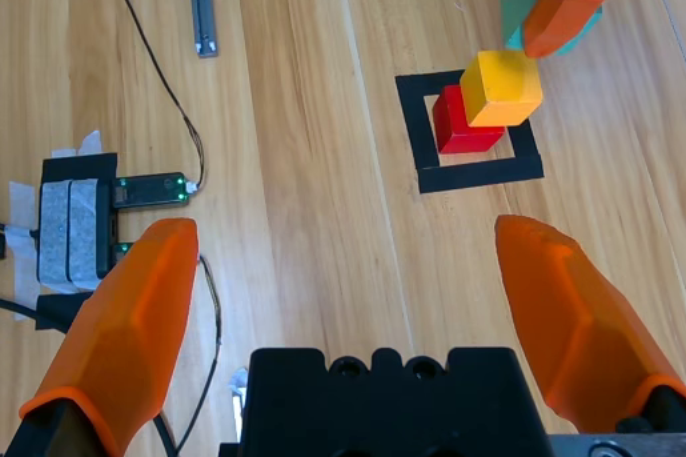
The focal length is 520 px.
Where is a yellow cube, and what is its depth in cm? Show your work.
Position in the image: (501, 87)
Edges: (463, 94), (539, 81)
Apparent span = √((539 - 463)² + (94 - 81)²) = 77 px
True span ≈ 5.1 cm
Distance = focal length · true span / apparent span = 520 · 5.1 / 77 = 34.4 cm
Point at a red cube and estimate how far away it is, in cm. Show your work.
Position in the image: (456, 137)
Edges: (435, 105), (485, 151)
Apparent span = √((485 - 435)² + (151 - 105)²) = 68 px
True span ≈ 5.3 cm
Distance = focal length · true span / apparent span = 520 · 5.3 / 68 = 40.5 cm
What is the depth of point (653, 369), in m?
0.090
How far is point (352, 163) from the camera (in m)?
0.411
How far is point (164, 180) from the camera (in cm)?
38.6
